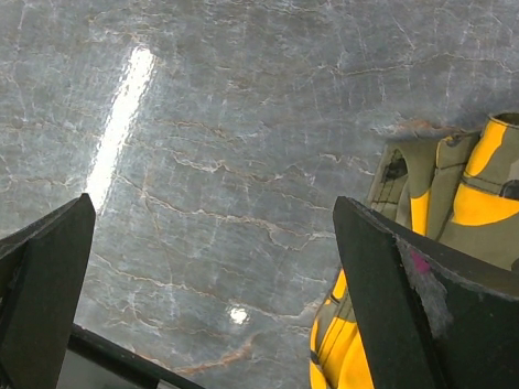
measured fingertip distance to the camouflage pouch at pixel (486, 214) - 215 millimeters.
